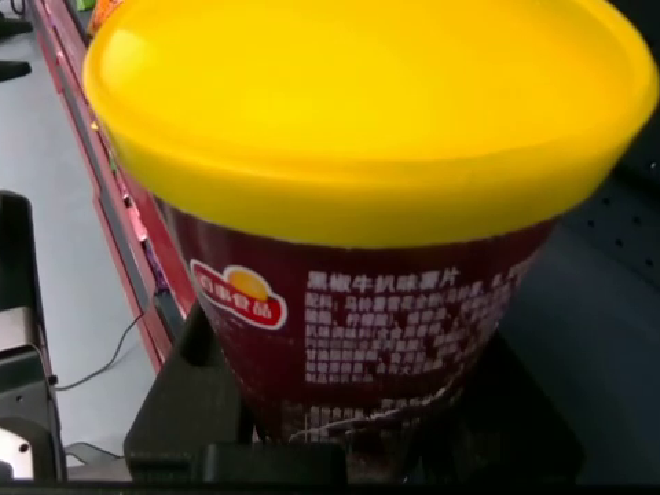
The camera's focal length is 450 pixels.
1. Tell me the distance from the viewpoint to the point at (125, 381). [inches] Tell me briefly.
Measured from the camera, the point at (125, 381) is 50.2 inches away.
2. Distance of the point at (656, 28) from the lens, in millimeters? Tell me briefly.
The range from the camera to the point at (656, 28) is 330 millimeters.
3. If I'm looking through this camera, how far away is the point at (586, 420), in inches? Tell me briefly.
From the lens, the point at (586, 420) is about 11.5 inches away.
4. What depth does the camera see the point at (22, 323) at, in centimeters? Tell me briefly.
The depth of the point at (22, 323) is 43.8 centimeters.
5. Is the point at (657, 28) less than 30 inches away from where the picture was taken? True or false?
True.
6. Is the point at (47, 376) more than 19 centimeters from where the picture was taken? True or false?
True.
